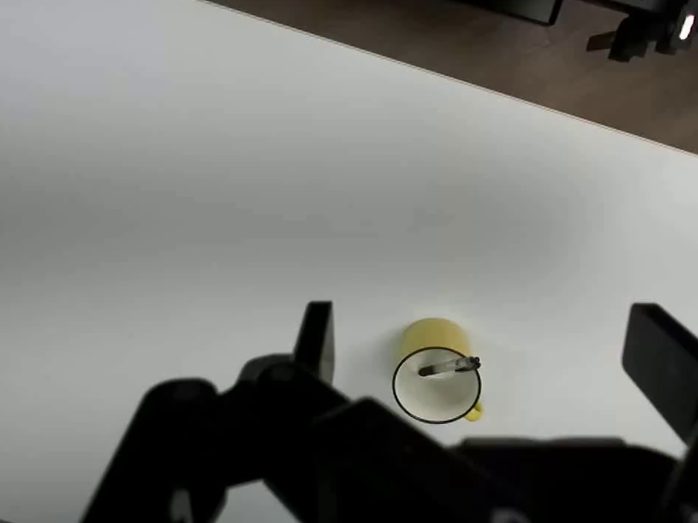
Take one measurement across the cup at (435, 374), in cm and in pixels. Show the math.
True span ≈ 11.8 cm
Endpoints: (434, 318), (437, 422)
Span in the image = sqrt((437 - 434)^2 + (422 - 318)^2) = 104 px
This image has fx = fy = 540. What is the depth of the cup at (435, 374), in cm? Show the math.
Distance = focal length * true span / span in the image = 540 * 11.8 / 104 = 61.3 cm
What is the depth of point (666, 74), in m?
1.315
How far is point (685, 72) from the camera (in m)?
1.311
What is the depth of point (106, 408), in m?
0.738
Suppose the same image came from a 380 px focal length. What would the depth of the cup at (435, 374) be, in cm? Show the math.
Distance = focal length * true span / span in the image = 380 * 11.8 / 104 = 43.1 cm
